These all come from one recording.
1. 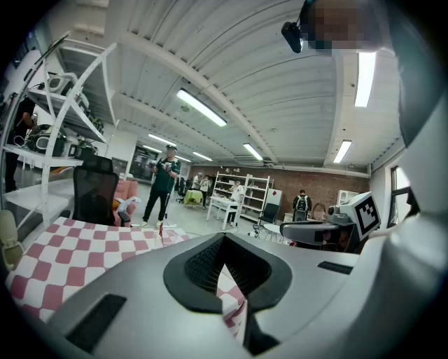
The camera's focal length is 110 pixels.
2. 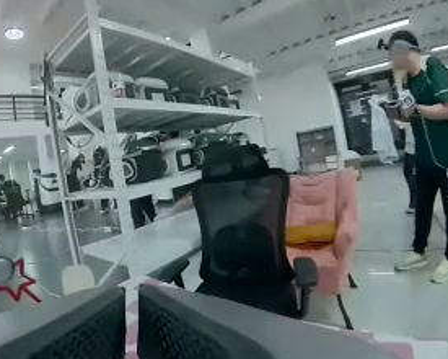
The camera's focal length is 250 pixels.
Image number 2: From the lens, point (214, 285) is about 4.3ft away.
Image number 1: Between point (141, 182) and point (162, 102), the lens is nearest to point (162, 102).
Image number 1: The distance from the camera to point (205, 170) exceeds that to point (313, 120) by 13.8ft.
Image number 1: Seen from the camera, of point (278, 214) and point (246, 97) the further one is point (278, 214).
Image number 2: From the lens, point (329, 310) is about 5.0ft away.
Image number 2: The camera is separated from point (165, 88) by 5.4ft.
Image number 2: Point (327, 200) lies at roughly 6.3ft from the camera.
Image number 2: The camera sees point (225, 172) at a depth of 4.6ft.
